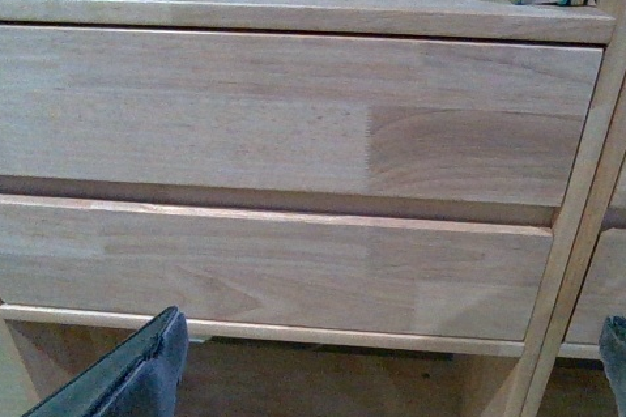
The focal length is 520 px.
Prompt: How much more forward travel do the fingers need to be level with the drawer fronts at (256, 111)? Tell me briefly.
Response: The drawer fronts at (256, 111): 31.4 cm.

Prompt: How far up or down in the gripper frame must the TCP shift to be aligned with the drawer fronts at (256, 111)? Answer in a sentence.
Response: It's 5.9 cm down in the gripper's frame.

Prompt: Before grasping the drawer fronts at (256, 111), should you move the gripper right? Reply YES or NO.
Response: NO

